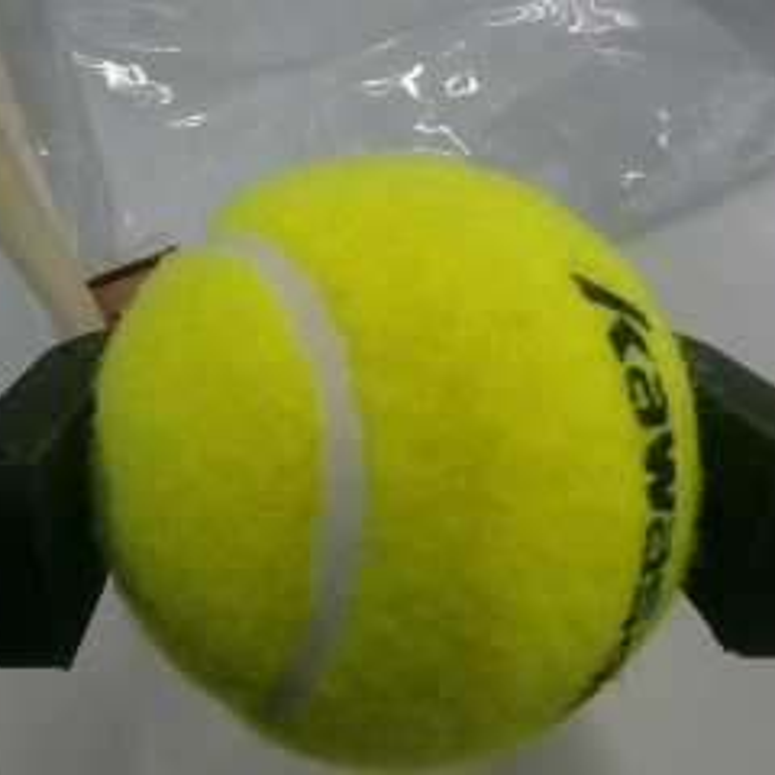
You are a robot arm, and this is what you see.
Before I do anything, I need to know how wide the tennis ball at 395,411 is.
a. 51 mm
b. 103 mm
a.

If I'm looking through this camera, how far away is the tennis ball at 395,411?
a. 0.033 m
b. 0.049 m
b.

